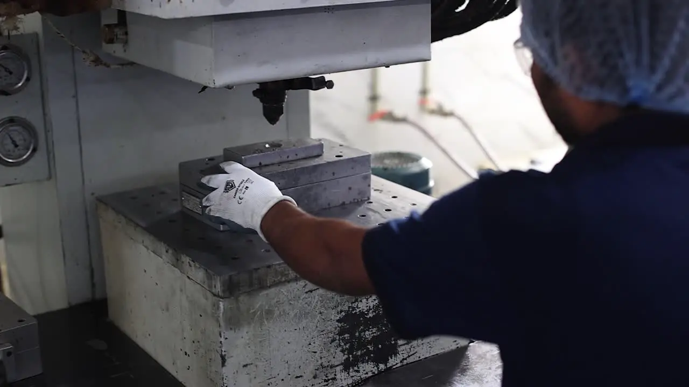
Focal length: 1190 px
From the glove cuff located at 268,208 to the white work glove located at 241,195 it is 0.07 m.
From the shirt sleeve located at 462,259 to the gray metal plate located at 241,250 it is 0.57 m.
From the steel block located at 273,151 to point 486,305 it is 0.71 m.
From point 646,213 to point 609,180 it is 0.06 m.
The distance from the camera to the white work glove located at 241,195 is 1.98 m.
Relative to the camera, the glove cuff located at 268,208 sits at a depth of 1.93 m.
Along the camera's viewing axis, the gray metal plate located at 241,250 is 2.04 m out.
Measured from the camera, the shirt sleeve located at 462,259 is 1.57 m away.
